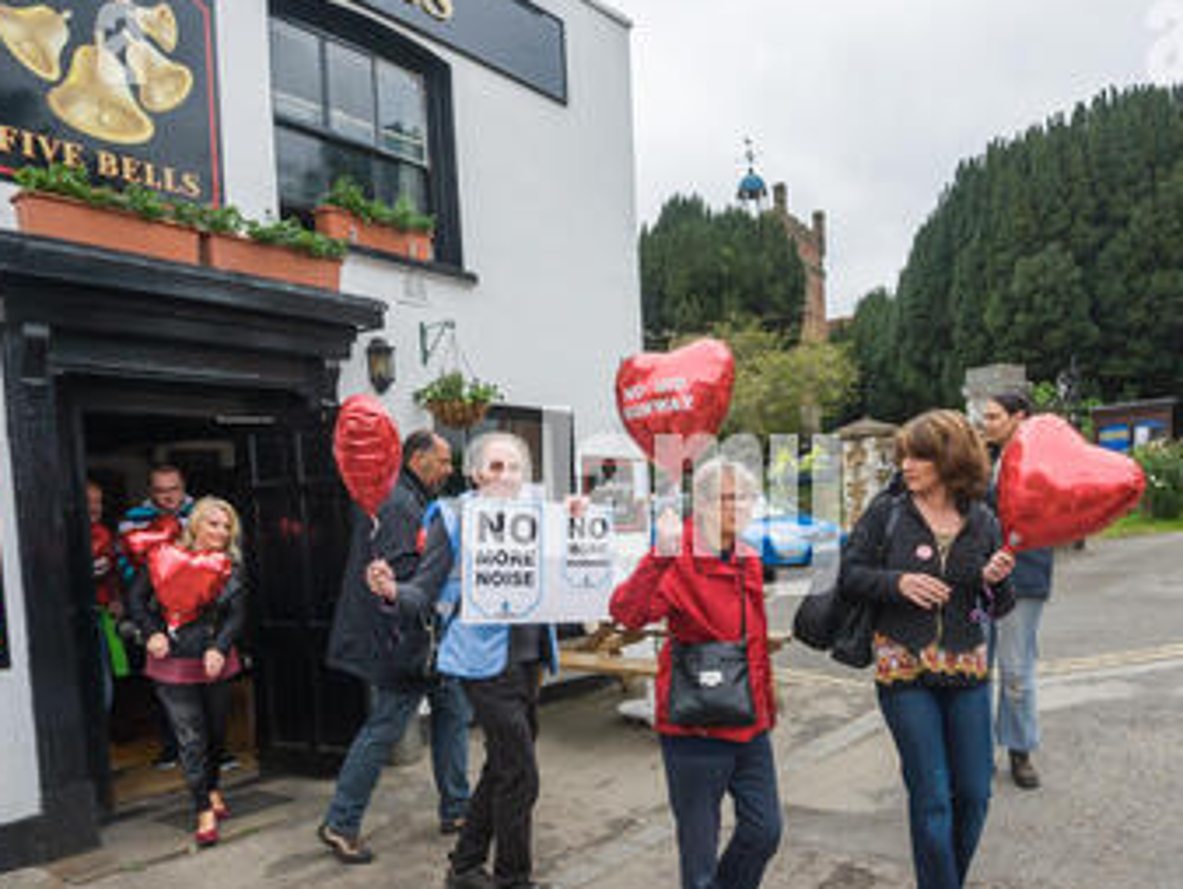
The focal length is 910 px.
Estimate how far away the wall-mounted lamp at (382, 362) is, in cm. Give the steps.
Endpoints: (378, 336), (380, 395)
Physical size ≈ 36.7 cm
Size in the image = √((380 - 378)² + (395 - 336)²) = 59 px
Distance = focal length · physical size / size in the image = 910 · 36.7 / 59 = 566.1 cm
